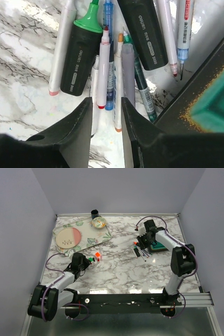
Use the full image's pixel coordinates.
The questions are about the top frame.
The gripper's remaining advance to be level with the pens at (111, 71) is 4.3 cm.
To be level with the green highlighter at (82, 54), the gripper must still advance 4.6 cm.
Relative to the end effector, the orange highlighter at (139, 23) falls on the right.
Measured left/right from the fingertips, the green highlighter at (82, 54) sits 2.3 cm to the left.
